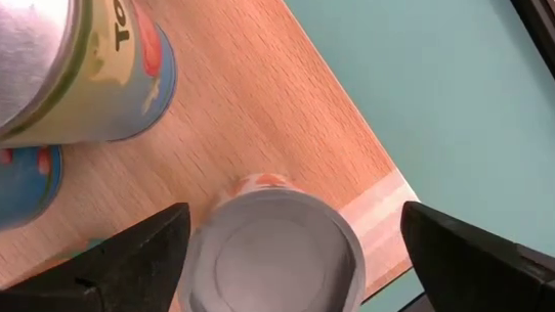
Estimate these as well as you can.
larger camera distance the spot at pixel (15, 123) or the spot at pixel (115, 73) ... The spot at pixel (115, 73).
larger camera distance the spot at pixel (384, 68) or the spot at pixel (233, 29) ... The spot at pixel (384, 68).
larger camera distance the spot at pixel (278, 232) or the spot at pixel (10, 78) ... The spot at pixel (278, 232).
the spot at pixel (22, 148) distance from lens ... 12.9 cm.
